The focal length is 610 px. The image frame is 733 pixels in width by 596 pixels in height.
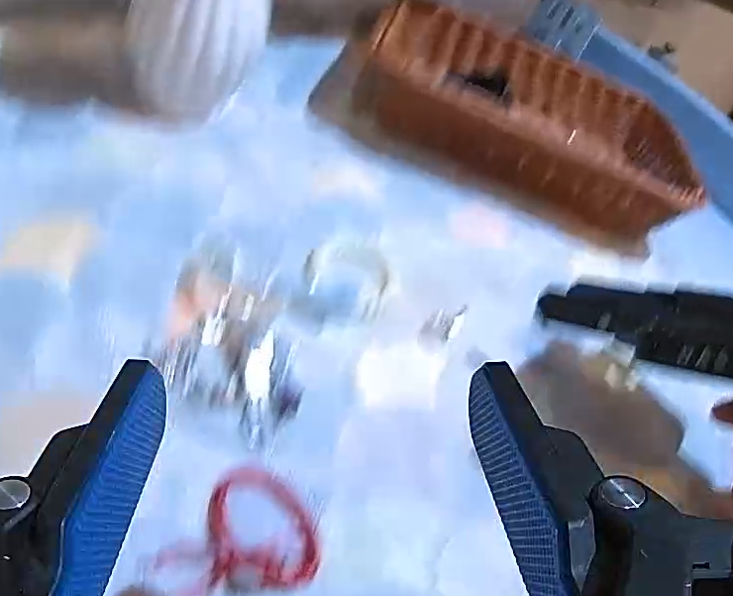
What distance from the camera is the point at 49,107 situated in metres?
0.342

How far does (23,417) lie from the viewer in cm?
21.9

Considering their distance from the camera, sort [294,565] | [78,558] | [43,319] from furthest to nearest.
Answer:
[43,319]
[294,565]
[78,558]

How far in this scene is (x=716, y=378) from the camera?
0.223 m

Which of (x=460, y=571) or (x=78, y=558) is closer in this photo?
(x=78, y=558)

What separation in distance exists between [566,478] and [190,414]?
196mm

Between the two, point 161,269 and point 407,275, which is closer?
point 161,269

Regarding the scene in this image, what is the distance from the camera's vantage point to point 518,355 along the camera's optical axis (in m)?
0.338

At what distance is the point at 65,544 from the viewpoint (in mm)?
70

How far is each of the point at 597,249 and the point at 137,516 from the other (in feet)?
1.205

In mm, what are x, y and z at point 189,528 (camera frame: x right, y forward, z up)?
(-66, 218, -90)

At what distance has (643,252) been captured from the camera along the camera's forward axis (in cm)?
46.4

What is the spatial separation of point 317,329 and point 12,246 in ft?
0.530

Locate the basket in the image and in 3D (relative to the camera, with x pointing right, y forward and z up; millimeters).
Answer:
(534, 128), at (117, 398, 113)

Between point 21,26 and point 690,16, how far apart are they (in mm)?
1224

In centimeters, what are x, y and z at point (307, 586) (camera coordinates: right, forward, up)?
(-2.1, 21.8, -11.3)

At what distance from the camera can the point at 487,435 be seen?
0.364 feet

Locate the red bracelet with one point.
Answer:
(260,535)

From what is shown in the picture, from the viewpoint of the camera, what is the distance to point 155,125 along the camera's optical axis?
0.369 m
